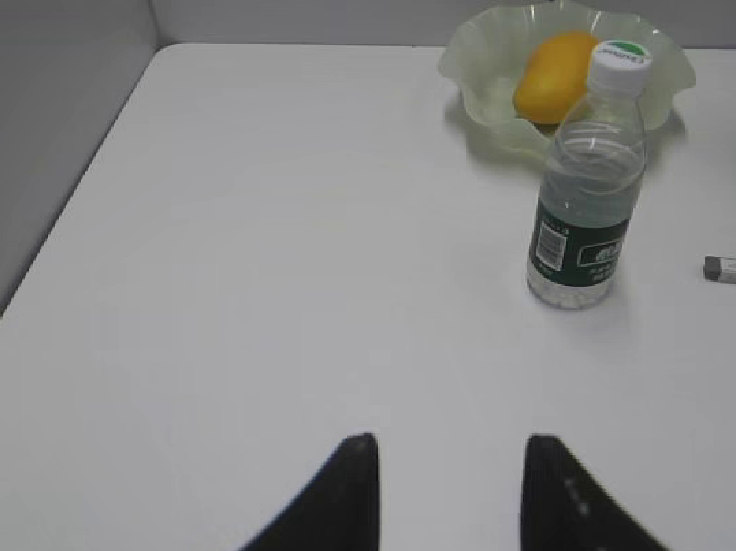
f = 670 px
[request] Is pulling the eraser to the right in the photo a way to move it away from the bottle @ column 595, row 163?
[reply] yes
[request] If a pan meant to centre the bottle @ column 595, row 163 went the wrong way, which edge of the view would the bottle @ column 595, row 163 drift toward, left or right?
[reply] right
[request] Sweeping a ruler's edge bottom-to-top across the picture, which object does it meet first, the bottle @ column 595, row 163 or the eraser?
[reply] the eraser
